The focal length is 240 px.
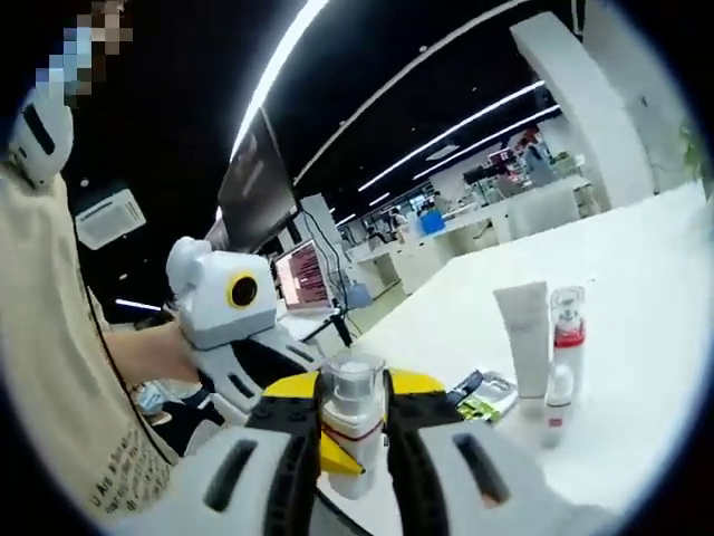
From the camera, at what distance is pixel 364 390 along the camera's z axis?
0.327 ft

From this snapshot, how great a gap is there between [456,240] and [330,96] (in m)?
2.543

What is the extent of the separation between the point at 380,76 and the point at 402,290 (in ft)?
10.490

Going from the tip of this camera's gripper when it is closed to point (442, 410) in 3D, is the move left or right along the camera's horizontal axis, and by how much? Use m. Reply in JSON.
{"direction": "right", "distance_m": 0.019}

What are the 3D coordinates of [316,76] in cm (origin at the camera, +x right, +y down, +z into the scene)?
(-39.7, -199.3, 182.2)

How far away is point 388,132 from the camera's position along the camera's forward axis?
366.8 centimetres

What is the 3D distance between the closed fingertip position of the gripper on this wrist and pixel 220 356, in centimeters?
10.7

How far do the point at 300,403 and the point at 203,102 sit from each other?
2.457 metres

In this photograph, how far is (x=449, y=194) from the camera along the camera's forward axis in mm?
5036

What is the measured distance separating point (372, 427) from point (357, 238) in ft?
17.966

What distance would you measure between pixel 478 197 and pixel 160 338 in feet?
16.593

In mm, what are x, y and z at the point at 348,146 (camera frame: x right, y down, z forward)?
(-103, -2143, 3778)

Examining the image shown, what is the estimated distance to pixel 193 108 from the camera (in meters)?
1.398

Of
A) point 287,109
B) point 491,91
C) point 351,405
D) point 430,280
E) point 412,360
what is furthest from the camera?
point 491,91

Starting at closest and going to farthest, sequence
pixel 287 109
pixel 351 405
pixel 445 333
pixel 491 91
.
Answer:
pixel 351 405 → pixel 445 333 → pixel 287 109 → pixel 491 91

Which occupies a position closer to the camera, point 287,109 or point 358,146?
point 287,109

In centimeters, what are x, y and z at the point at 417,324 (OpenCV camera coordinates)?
(19.0, 17.0, 67.4)

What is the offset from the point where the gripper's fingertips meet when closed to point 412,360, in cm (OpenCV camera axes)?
(12.2, 15.8, 37.3)

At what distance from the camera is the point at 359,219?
554.0 cm

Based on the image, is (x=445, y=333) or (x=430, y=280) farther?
(x=430, y=280)

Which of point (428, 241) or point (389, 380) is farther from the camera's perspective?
point (428, 241)

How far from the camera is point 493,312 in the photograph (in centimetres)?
51.0

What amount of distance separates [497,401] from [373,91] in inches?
125.94

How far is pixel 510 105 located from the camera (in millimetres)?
3193

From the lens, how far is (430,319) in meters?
0.662

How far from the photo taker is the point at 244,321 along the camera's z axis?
0.160 meters

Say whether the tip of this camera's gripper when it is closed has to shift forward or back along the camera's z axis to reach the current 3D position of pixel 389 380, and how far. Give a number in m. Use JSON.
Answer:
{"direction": "back", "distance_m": 0.029}
